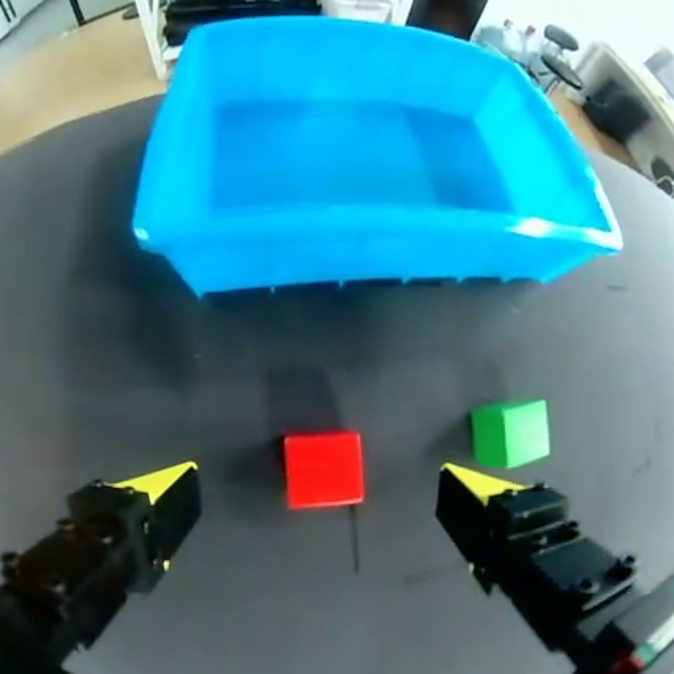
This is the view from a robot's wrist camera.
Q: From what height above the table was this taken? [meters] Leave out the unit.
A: 0.158
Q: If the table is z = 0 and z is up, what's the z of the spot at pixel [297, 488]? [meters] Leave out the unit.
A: 0.028
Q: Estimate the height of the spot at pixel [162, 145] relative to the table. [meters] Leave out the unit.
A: 0.072
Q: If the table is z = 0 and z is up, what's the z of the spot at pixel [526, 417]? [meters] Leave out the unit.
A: 0.029
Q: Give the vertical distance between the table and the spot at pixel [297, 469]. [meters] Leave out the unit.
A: 0.028
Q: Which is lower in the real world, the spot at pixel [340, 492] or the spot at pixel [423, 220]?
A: spot at pixel [340, 492]
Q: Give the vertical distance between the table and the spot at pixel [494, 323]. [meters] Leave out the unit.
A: 0.000
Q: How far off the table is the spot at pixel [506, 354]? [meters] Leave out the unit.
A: 0.000
